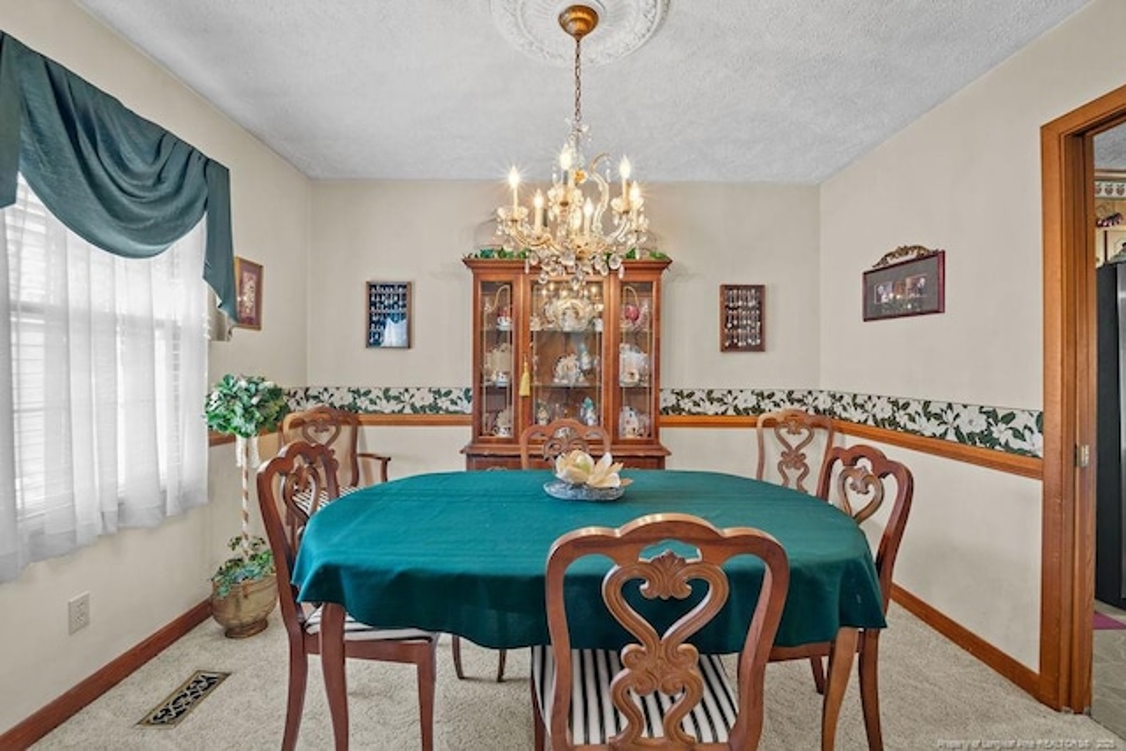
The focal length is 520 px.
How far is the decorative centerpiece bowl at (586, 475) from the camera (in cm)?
197.2
